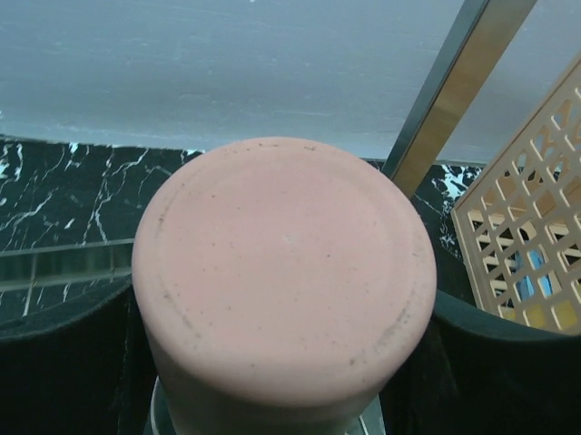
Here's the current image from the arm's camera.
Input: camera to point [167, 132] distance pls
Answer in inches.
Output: It's about 13.0 in away.
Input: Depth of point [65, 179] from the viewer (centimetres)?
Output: 28.9 cm or so.
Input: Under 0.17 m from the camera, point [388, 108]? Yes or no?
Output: No
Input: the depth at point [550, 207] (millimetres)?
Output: The camera is 234 mm from point [550, 207].
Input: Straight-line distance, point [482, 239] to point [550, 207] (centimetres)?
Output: It's about 7.4 cm.
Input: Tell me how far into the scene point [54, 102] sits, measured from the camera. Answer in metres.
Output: That's 0.305 m.
